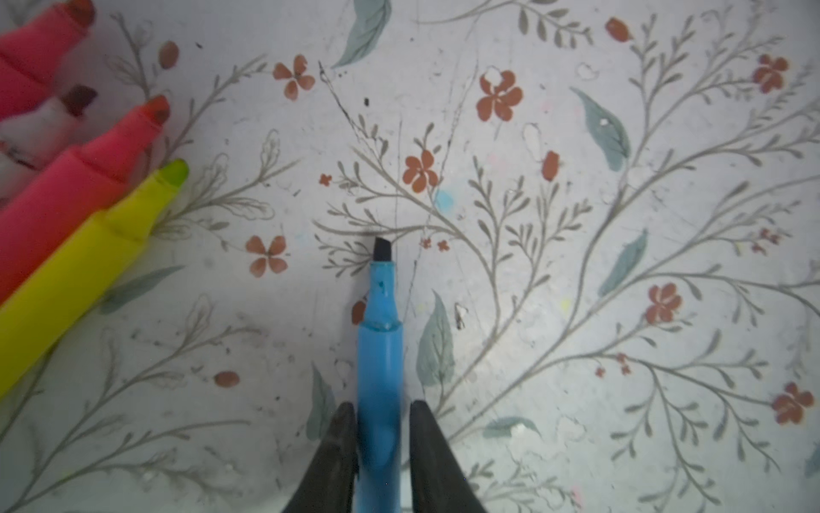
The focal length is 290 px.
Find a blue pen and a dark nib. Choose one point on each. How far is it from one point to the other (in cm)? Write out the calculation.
Blue pen: at (380, 328), depth ≈ 9.0 cm
Dark nib: at (382, 255), depth ≈ 9.4 cm
Difference in the image plane ≈ 2.1 cm
Depth difference = 9.4 − 9.0 = 0.4 cm
Straight-line distance = √(difference in the image plane² + depth difference²) = √(2.1² + 0.4²) = 2.1 cm
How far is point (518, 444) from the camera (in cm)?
10.9
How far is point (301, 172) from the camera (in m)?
0.095
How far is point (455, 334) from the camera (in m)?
0.104
